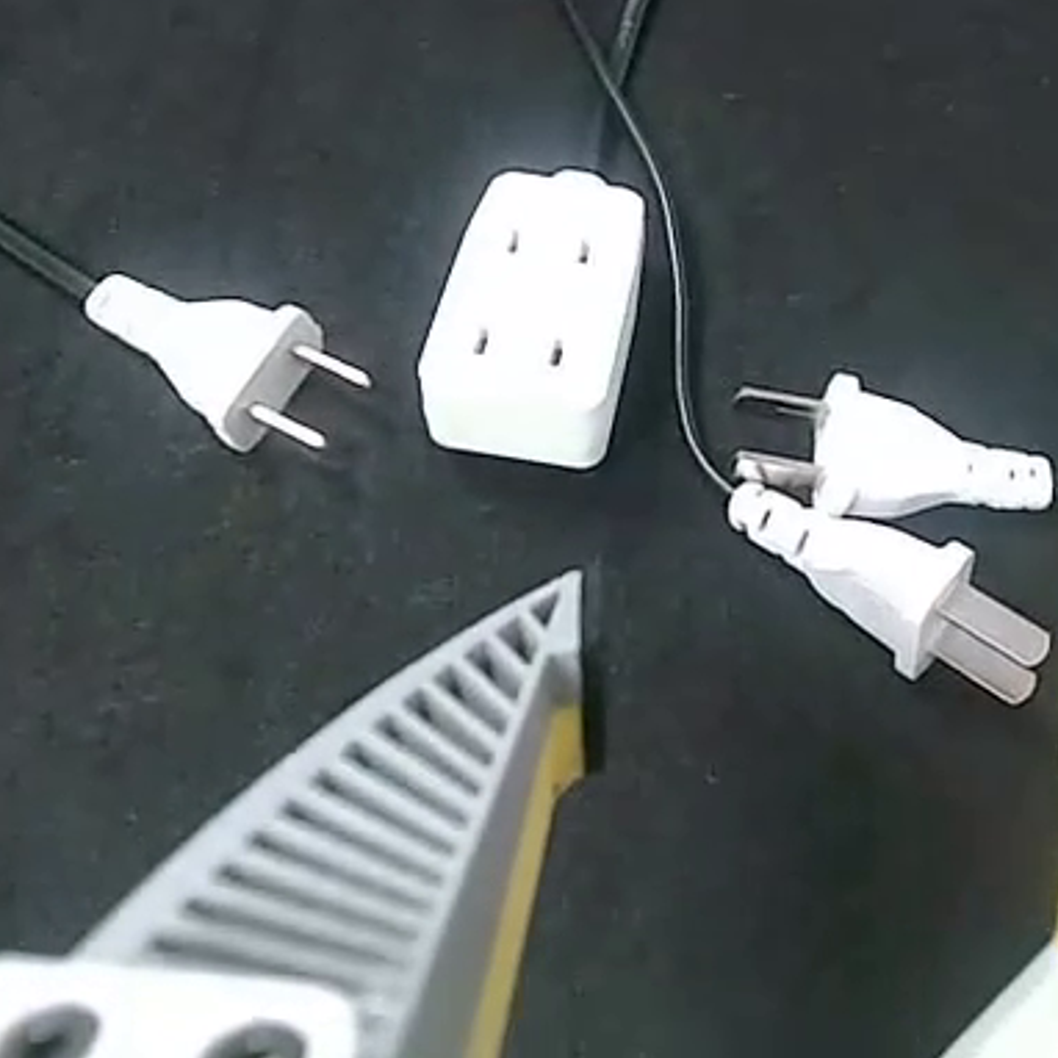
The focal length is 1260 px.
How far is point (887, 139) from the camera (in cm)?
24.3
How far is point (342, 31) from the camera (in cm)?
25.1
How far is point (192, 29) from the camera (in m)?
0.251
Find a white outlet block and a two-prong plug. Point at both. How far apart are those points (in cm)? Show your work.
White outlet block: at (533, 330), depth ≈ 19.7 cm
Two-prong plug: at (890, 461), depth ≈ 20.0 cm
Gap across the image ≈ 6.0 cm
Depth gap = 20.0 − 19.7 = 0.3 cm
Total distance = √(gap across the image² + depth gap²) = √(6.0² + 0.3²) = 6.0 cm
